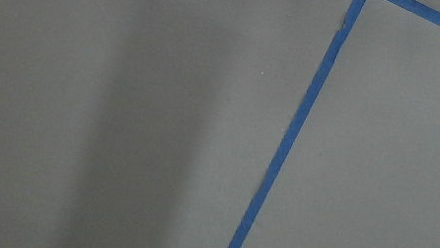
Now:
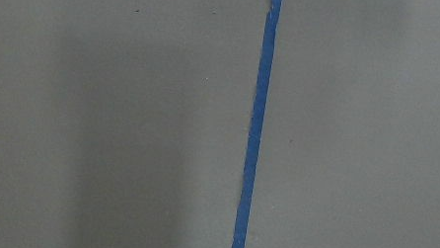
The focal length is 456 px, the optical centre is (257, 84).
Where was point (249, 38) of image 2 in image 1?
[312, 48]
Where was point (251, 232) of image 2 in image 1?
[257, 223]
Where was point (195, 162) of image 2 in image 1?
[228, 145]
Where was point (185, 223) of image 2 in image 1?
[202, 196]
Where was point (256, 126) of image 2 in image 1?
[292, 131]
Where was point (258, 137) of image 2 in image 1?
[292, 141]
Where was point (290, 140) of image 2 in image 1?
[319, 153]
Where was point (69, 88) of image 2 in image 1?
[135, 42]
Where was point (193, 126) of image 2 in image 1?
[236, 113]
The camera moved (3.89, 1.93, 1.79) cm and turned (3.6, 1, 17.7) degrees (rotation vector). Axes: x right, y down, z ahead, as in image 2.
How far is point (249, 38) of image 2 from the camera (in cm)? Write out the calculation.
Match in image 1: (312, 48)
Lens distortion: small
Corrected for the turn = (312, 48) rotated by (-3.6, -1, -17.7) degrees = (295, 63)
Shift in x = 295 - 249 = 46 px
Pixels from centre = 295 - 257 = 38 px
Depth = (focal length * move right - pixels from centre * move ahead) / shift = (456 * 3.89 - 38 * 1.79) / 46 = (1773.84 - 68.02) / 46 = 1705.82 / 46 = 37.1 cm
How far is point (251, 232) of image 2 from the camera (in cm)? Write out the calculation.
Match in image 1: (257, 223)
Lens distortion: small
Corrected for the turn = (257, 223) rotated by (-3.6, -1, -17.7) degrees = (297, 249)
Shift in x = 297 - 251 = 46 px
Pixels from centre = 297 - 257 = 40 px
Depth = (focal length * move right - pixels from centre * move ahead) / shift = (456 * 3.89 - 40 * 1.79) / 46 = (1773.84 - 71.6) / 46 = 1702.24 / 46 = 37.0 cm
